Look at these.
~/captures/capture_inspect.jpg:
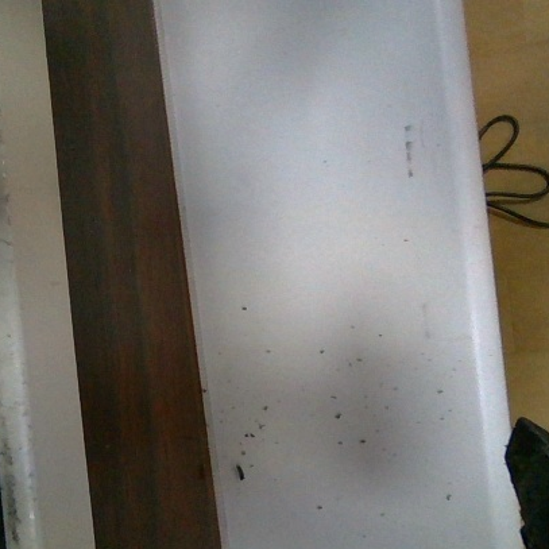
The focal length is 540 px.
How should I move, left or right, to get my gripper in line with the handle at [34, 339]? left
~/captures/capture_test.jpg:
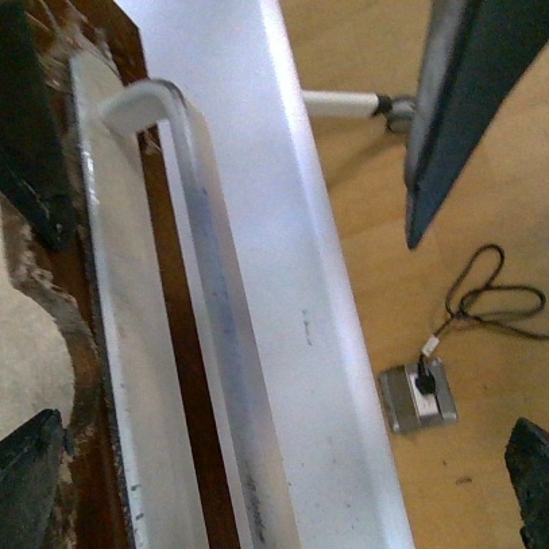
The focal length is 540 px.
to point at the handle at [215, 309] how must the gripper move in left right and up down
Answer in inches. 0.5 to the left, then 0.1 up
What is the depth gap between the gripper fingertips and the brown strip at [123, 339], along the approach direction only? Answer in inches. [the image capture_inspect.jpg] 3.3
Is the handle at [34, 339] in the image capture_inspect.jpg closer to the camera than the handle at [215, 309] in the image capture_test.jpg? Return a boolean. True
